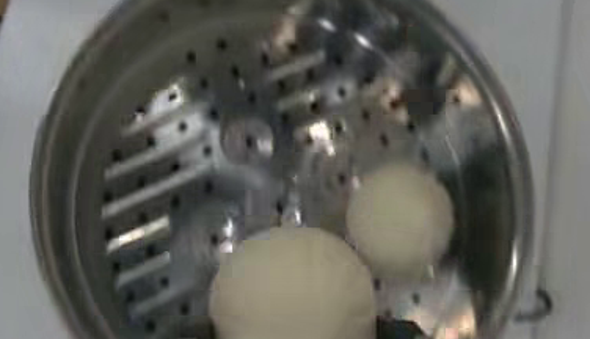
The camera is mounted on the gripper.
Q: So how far away from us is the resting bun near (400, 222) in this picture in cm? No need to be exact.
A: Maybe 33 centimetres.
Q: So how far away from us is the tray near (192, 164) in this picture in cm? No need to be exact.
A: Maybe 36 centimetres.
Q: So how far away from us is the spot at (308, 322) in this picture in cm? No need to be exact.
A: Maybe 21 centimetres.
Q: So how far away from us is the spot at (328, 90) in this picture in cm? No need to be exact.
A: Maybe 39 centimetres.
Q: So how far away from us is the spot at (52, 319) in this picture in cm? No need to be exact.
A: Maybe 45 centimetres.
Q: So how far away from us is the spot at (364, 66) in this picture in cm? No need to be exact.
A: Maybe 40 centimetres.
Q: What's the distance to the spot at (493, 284) from the camera position in cm? No need to be exact.
A: Its depth is about 32 centimetres.
Q: Camera-to-spot at (471, 242) range in cm? No need to be exact.
A: About 36 centimetres.
